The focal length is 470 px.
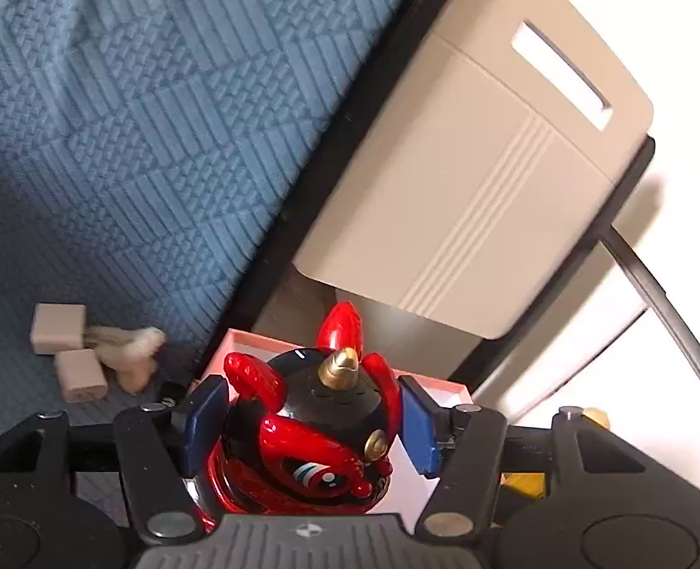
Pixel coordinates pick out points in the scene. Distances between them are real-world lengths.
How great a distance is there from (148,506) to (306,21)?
0.349m

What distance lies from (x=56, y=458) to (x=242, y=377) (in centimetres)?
6.2

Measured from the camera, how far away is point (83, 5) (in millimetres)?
269

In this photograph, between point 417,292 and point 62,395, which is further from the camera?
point 417,292

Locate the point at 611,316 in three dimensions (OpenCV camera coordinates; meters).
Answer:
(0.373, 0.046, 0.590)

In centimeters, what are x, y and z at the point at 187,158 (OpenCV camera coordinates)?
(-13.5, -10.6, 36.6)

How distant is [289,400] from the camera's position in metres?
0.125

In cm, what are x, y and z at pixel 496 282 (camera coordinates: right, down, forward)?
(16.7, -0.2, 51.5)

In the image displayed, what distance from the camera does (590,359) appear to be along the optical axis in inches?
23.68

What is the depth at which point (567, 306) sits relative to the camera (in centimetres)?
65.7

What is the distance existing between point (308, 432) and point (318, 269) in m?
0.329

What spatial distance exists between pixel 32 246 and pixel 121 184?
0.121m

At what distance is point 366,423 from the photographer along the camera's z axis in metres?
0.126

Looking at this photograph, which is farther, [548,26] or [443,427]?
[548,26]

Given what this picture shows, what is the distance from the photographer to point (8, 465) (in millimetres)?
68

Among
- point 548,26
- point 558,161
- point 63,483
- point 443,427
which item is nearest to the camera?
point 63,483

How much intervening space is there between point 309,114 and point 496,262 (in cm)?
26.3

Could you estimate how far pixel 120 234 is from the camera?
39.2cm

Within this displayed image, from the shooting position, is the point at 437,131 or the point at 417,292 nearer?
the point at 437,131

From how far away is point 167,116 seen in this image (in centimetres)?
34.1

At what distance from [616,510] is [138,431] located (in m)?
0.090

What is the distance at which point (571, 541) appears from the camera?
5.5 cm

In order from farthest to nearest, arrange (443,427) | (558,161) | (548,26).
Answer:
(558,161) → (548,26) → (443,427)
